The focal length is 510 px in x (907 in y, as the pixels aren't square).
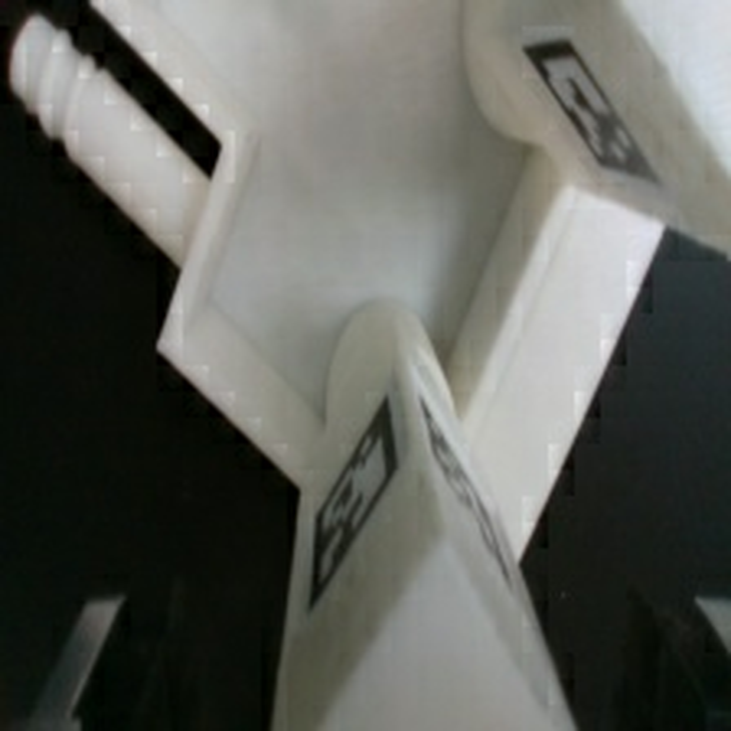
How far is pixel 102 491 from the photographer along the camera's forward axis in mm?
151

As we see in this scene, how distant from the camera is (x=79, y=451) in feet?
0.487

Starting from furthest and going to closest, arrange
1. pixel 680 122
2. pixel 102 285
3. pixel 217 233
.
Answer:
1. pixel 102 285
2. pixel 217 233
3. pixel 680 122

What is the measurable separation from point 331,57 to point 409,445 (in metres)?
0.077

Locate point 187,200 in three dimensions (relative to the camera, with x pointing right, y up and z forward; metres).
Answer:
(-0.043, 0.021, 0.121)

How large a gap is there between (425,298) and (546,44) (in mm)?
68

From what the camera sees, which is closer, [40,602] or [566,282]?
[566,282]

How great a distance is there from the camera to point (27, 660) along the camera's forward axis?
0.517 ft

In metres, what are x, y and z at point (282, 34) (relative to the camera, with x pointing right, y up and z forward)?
(-0.023, 0.047, 0.133)

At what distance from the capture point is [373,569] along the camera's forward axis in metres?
0.070

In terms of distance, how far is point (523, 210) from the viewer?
5.22 inches

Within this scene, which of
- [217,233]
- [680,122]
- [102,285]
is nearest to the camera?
[680,122]

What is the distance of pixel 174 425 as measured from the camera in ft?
0.489

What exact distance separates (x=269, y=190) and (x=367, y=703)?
9.5 centimetres

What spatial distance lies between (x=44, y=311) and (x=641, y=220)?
0.503 feet

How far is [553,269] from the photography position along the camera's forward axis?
0.119 m

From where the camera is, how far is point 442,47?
0.444ft

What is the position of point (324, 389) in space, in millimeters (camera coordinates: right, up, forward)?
(-13, -5, 148)

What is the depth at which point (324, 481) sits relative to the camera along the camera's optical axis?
0.346ft

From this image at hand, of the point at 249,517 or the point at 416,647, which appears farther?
the point at 249,517

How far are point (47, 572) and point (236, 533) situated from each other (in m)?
0.056

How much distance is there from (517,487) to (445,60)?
65mm
